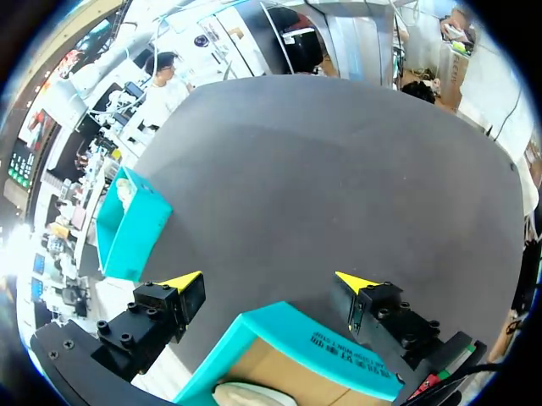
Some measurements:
Based on this photo, what's the distance between point (265, 288) and point (135, 97)? Measure in metres.

3.904 m

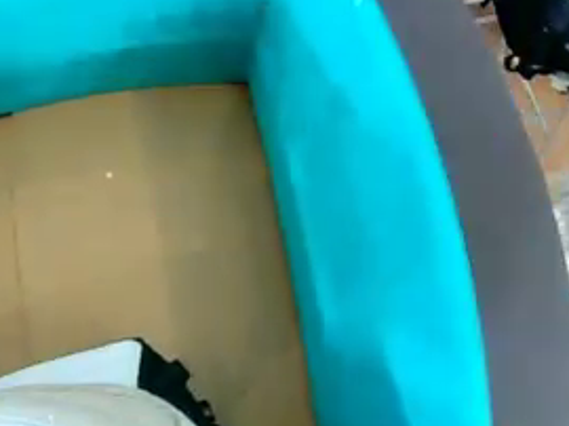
Based on this photo, what's the distance between point (325, 361) and point (401, 188)? Measure in metres.

0.106 m

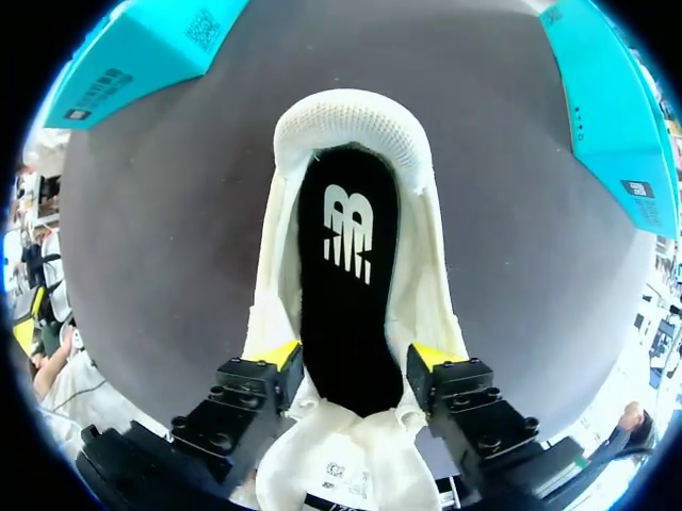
Based on this photo, what's the distance between point (529, 356) and the black insole at (345, 266)? Measure in metres.

0.272 m

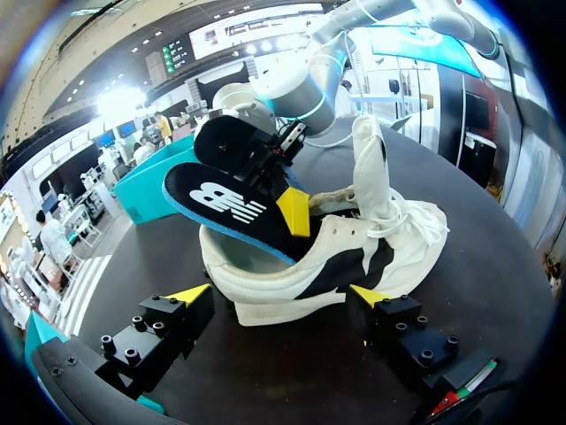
Based on this photo, what's the distance between the insole at (221, 205) and point (144, 149)? Measure in metres.

5.362 m

